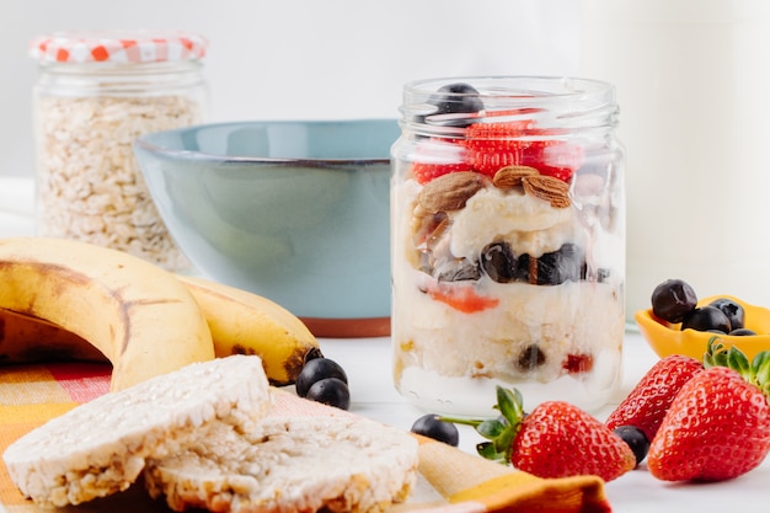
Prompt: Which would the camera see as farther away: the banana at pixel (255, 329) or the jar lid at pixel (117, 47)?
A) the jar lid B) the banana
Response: A

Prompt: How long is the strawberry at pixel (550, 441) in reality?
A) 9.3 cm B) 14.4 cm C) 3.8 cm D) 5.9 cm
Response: D

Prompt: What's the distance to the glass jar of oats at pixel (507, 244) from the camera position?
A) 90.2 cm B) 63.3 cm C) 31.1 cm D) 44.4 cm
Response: B

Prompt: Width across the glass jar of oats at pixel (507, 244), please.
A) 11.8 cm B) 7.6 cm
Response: B

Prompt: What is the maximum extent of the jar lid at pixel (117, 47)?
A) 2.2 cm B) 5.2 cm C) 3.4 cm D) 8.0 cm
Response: D

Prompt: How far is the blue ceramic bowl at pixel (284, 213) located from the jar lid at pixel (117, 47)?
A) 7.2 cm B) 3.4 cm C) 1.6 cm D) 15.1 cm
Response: D

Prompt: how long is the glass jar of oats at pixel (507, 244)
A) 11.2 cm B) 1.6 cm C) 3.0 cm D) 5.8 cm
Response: A

